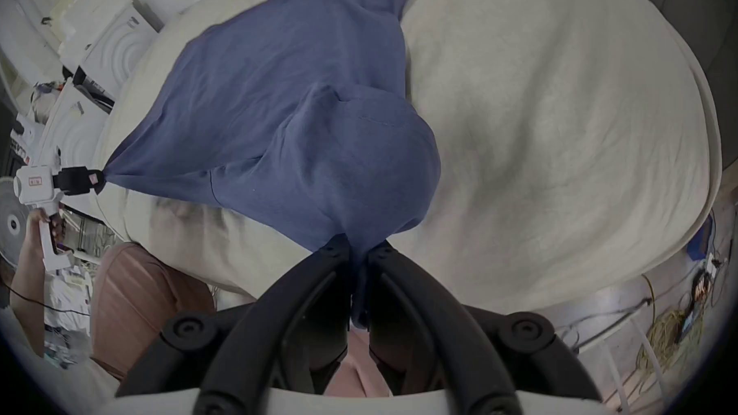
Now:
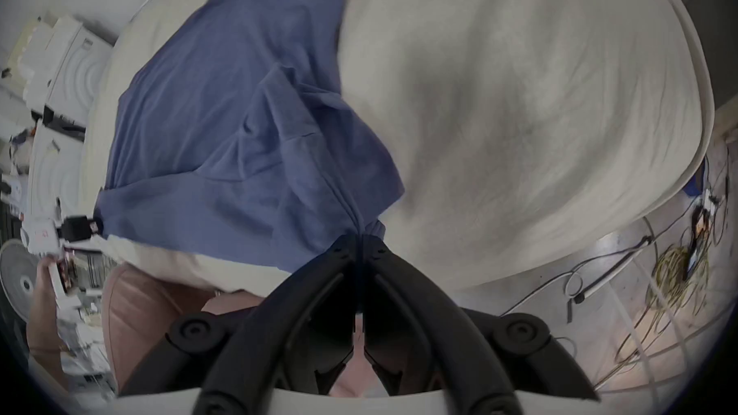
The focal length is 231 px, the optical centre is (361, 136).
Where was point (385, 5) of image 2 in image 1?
[455, 56]
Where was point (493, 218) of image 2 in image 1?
[529, 254]
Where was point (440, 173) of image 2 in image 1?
[492, 212]
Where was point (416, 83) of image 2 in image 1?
[479, 132]
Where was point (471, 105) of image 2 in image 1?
[522, 157]
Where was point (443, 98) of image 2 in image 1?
[500, 148]
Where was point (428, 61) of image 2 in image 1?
[490, 114]
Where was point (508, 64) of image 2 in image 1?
[554, 125]
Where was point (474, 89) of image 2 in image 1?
[526, 144]
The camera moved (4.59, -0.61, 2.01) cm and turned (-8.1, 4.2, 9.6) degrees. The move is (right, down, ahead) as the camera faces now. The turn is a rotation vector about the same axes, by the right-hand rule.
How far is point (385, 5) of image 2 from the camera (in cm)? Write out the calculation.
Match in image 1: (455, 56)
Lens distortion: too large to triangulate
Estimated depth ≈ 21.1 cm
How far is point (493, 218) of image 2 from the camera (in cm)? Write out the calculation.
Match in image 1: (529, 254)
Lens distortion: too large to triangulate
Estimated depth ≈ 14.2 cm
